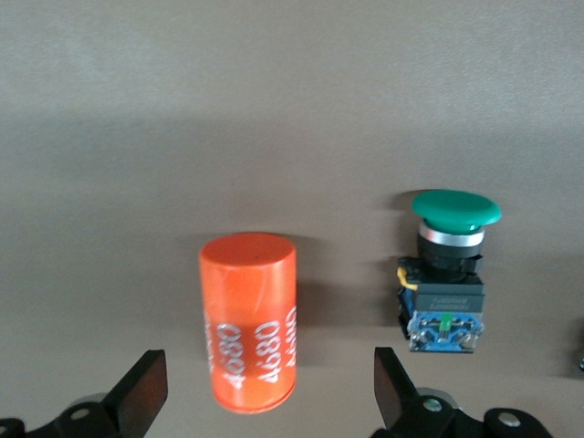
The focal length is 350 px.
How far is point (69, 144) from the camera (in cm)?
18.1
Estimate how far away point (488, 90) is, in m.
0.165
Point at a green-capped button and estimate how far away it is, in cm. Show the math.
Pixel: (453, 212)
Endpoints: (415, 212), (500, 212)
Size in the image = 500 - 415 = 85 px
Actual size ~ 3.8 cm
Depth = focal length * actual size / size in the image = 350 * 3.8 / 85 = 15.6 cm
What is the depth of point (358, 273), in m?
0.197
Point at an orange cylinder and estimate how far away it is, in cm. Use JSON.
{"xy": [248, 268], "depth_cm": 15.6}
